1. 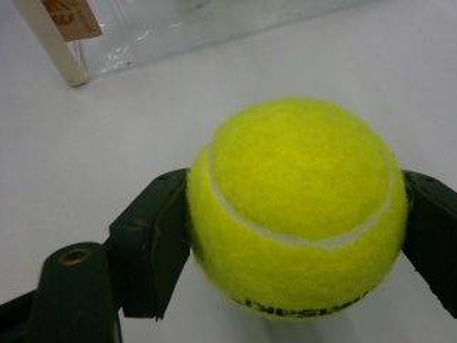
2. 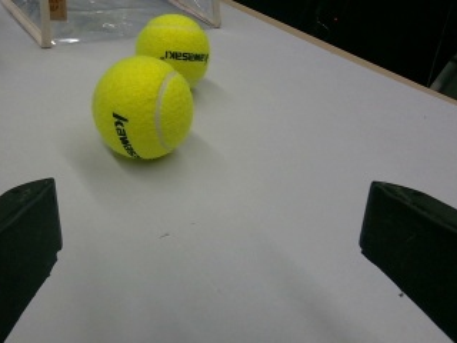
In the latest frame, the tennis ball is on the left.
